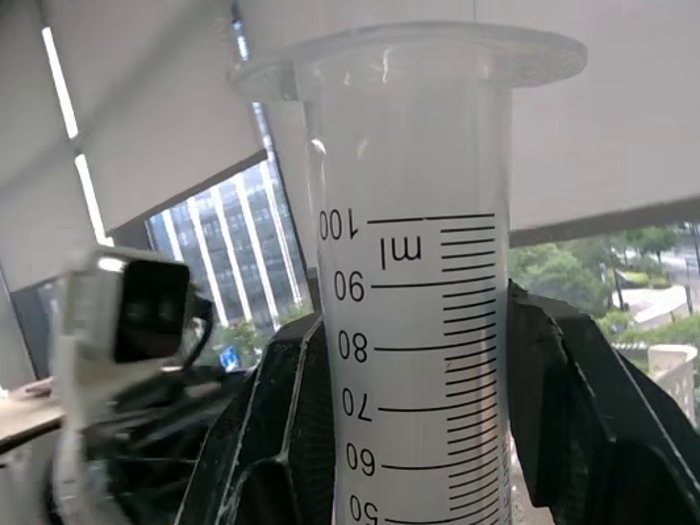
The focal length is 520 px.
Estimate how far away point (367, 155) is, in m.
0.08
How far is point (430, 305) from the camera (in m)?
0.08
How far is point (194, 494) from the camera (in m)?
0.06
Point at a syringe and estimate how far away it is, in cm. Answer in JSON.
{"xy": [408, 104], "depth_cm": 7.7}
